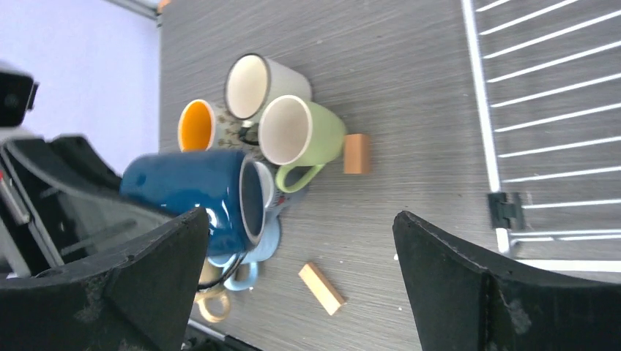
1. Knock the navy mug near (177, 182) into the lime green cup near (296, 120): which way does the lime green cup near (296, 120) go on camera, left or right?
Right.
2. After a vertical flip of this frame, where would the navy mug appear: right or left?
Left.
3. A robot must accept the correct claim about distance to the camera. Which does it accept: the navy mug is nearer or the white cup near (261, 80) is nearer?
The navy mug is nearer.
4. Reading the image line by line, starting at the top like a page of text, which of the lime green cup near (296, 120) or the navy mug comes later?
The navy mug.
